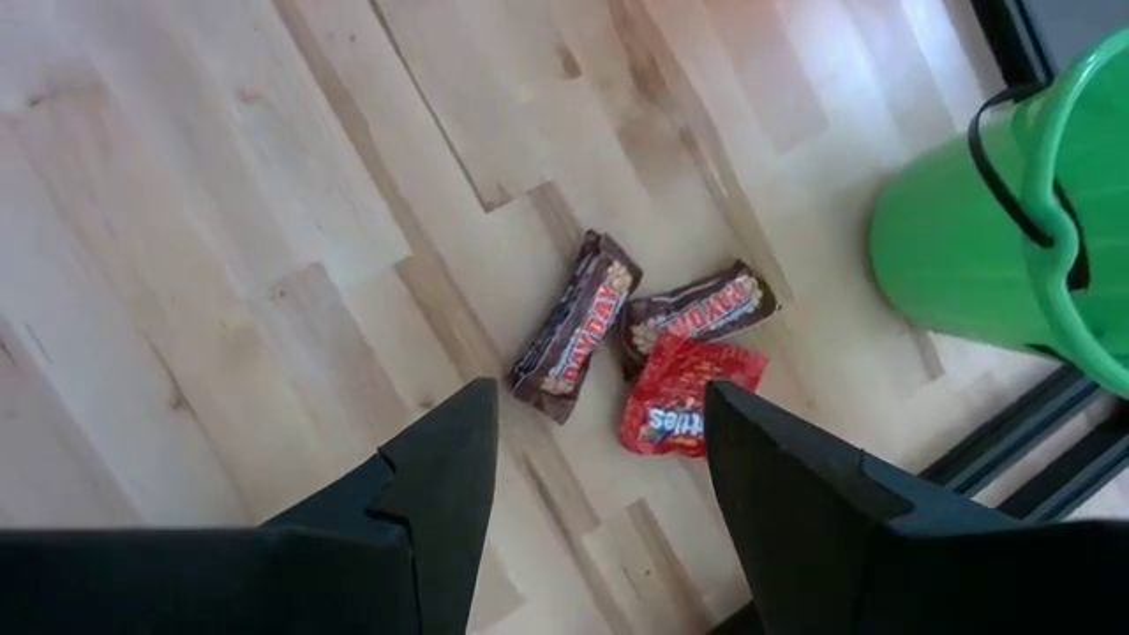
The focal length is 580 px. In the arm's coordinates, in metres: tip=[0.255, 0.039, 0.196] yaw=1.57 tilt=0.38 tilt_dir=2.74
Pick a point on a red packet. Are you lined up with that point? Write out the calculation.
Red packet: at (687, 397)
Spot straight below the gripper: (522, 343)
Error right in the picture ≈ 0.093 m
Error up in the picture ≈ -0.031 m
Picture right, in the arm's axes = (cos(yaw), sin(yaw)) = (cos(1.57), sin(1.57)) = (0.001, 1.000)
Picture up, in the arm's axes = (-sin(yaw), cos(yaw)) = (-1.000, 0.001)
Move = error right * picture right + error up * picture up = 0.093 * (0.001, 1.000) + (-0.031) * (-1.000, 0.001) = (0.031, 0.093) m
New position = tip + move = (0.255, 0.039) + (0.031, 0.093) = (0.286, 0.132) m
Length of the move = sqrt(0.031^2 + 0.093^2) = 0.098 m
Lined up (within 0.02 m)? 0.098 >= 0.02, so no
